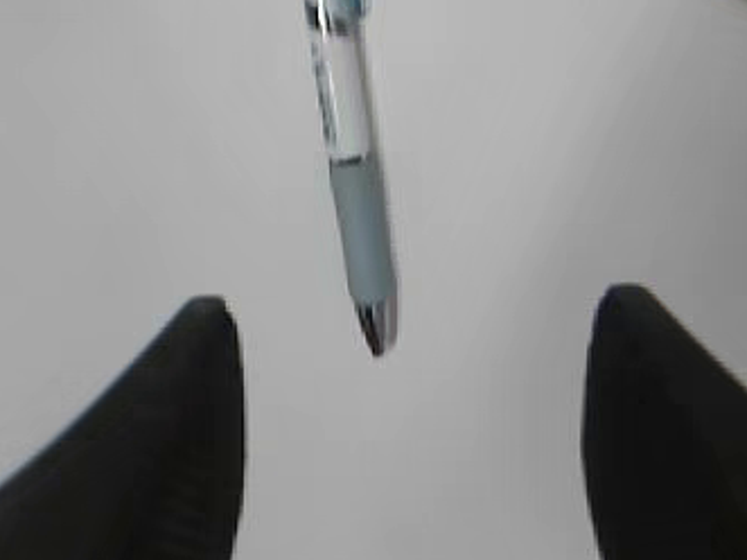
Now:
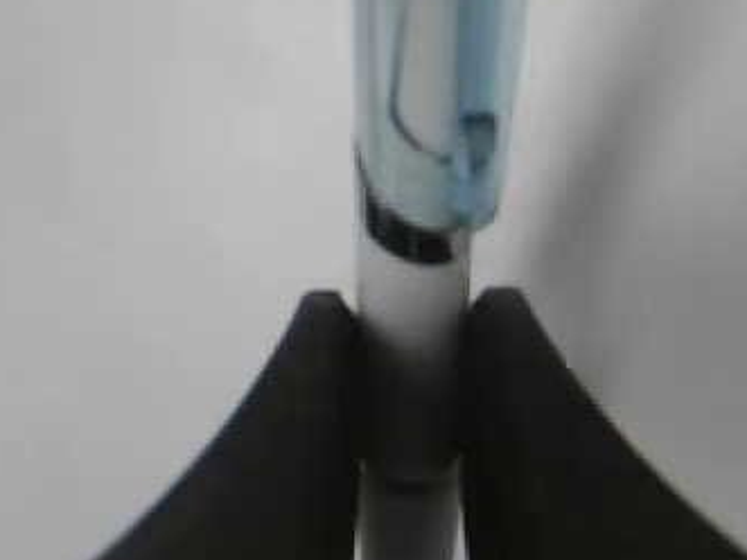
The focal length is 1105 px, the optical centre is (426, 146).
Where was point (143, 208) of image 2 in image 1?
[108, 9]
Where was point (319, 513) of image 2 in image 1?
on the gripper
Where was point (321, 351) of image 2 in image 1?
on the gripper
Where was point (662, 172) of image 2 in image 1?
out of view
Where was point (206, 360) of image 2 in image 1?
[158, 118]
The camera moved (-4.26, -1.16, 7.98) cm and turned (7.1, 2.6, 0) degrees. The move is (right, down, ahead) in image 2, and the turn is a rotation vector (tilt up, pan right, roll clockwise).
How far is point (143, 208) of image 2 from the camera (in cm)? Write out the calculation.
In image 1: (108, 9)
Lens distortion: small
With the camera's turn undone = (108, 9) rotated by (-7.1, -2.6, 0) degrees = (56, 146)
Disparity in x = 56 - 143 = -87 px
Pixels from centre = 56 - 426 = -370 px
Depth = (focal length * move right - pixels from centre * move ahead) / disparity = (1105 * (-4.26) - (-370) * 7.98) / (-87) = (-4707.3 - (-2952.6)) / (-87) = -1754.7 / (-87) = 20.2 cm
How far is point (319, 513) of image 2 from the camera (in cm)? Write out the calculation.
In image 1: it moves with the camera, so can't triangulate
Depth by eye ≈ 8.0 cm
